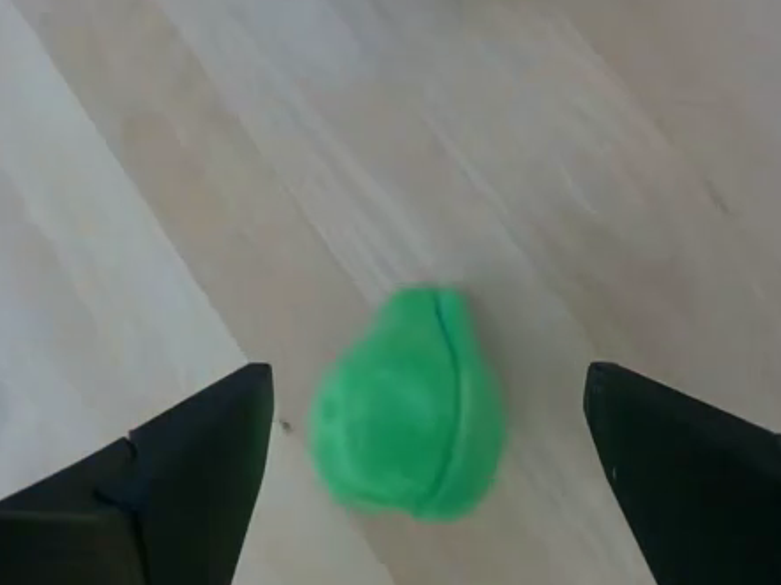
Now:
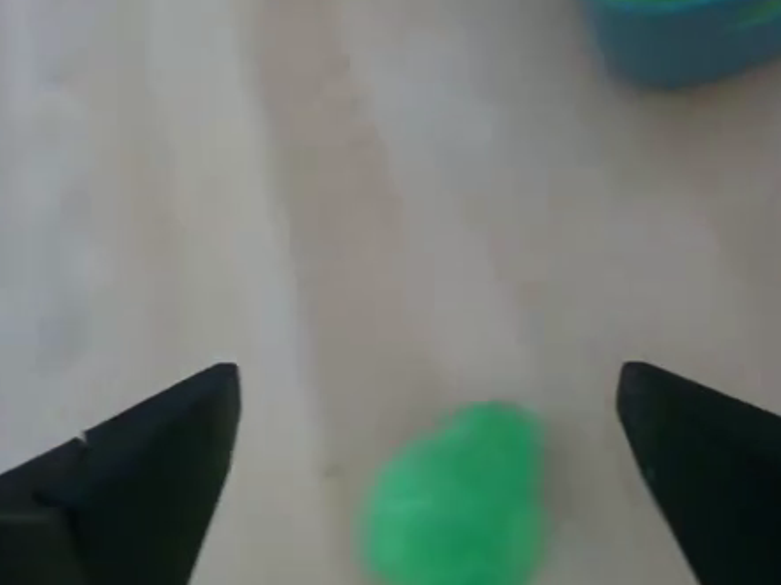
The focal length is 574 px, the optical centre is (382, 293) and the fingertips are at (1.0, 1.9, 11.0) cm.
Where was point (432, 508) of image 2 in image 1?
[373, 418]
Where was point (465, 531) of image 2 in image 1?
[413, 431]
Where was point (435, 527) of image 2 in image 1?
[381, 436]
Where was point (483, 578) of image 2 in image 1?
[443, 478]
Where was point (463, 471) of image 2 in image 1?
[399, 362]
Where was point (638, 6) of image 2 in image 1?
out of view
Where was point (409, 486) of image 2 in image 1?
[345, 398]
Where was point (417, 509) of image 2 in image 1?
[358, 424]
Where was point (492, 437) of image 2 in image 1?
[419, 322]
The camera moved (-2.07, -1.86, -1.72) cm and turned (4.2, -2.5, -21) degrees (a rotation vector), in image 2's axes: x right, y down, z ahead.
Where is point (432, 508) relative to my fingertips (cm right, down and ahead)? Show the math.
Same point in image 1: (373, 418)
Lens distortion: small
With the camera's turn undone = (373, 418) rotated by (-4.2, 2.5, 21) degrees = (345, 454)
Parallax in x = 345 - 432 = -87 px
Pixels from centre = 345 - 382 = -37 px
Depth = (focal length * move right - pixels from centre * move ahead) / parallax = (574 * (-2.07) - (-37) * (-1.72)) / (-87) = (-1188.18 - 63.64) / (-87) = -1251.82 / (-87) = 14.4 cm
Right of the camera = (x - centre x) * depth / focal length = (432 - 382) * 14.4 / 574 = 1.3 cm
Down from the camera = (y - centre y) * depth / focal length = (508 - 293) * 14.4 / 574 = 5.4 cm
Offset = (right, down, depth) - fingertips = (1.3, 5.4, 14.4) - (1.0, 1.9, 11.0) = (0.3, 3.5, 3.4) cm
If I closed now, would that point be between the fingertips? no
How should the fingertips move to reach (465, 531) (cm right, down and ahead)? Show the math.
Same point in image 1: (413, 431)
Lens distortion: small
With the camera's turn undone = (413, 431) rotated by (-4.2, 2.5, 21) degrees = (378, 482)
Parallax in x = 378 - 465 = -87 px
Pixels from centre = 378 - 382 = -4 px
Depth = (focal length * move right - pixels from centre * move ahead) / parallax = (574 * (-2.07) - (-4) * (-1.72)) / (-87) = (-1188.18 - 6.88) / (-87) = -1195.06 / (-87) = 13.7 cm
Right of the camera = (x - centre x) * depth / focal length = (465 - 382) * 13.7 / 574 = 2.0 cm
Down from the camera = (y - centre y) * depth / focal length = (531 - 293) * 13.7 / 574 = 5.7 cm
Offset = (right, down, depth) - fingertips = (2.0, 5.7, 13.7) - (1.0, 1.9, 11.0) = (1.0, 3.8, 2.7) cm
If I closed now, would that point be between the fingertips? no
